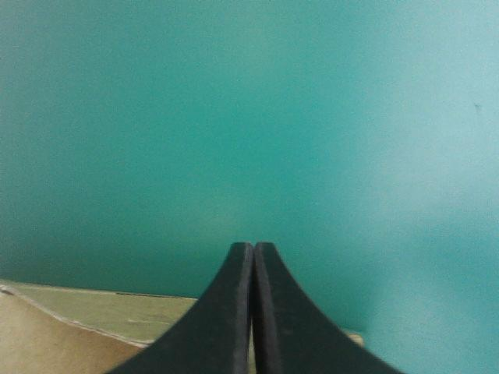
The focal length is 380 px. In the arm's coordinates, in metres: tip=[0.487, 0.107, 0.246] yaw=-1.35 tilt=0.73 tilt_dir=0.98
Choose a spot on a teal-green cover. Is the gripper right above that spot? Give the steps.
Teal-green cover: at (174, 130)
Spot straight below the gripper: (375, 249)
Error right in the image ≈ -0.183 m
Error up in the image ≈ 0.101 m
Image right, in the arm's axes = (cos(yaw), sin(yaw)) = (cos(-1.35), sin(-1.35)) = (0.219, -0.976)
Image up, in the arm's axes = (-sin(yaw), cos(yaw)) = (0.976, 0.219)
Move = error right · image right + error up · image up = -0.183 · (0.219, -0.976) + 0.101 · (0.976, 0.219) = (0.058, 0.201) m
Goal = tip + move = (0.487, 0.107) + (0.058, 0.201) = (0.545, 0.308) m
Distance to move = √(0.058² + 0.201²) = 0.209 m
Lined up (within 0.02 m)? 0.209 ≥ 0.02, so no
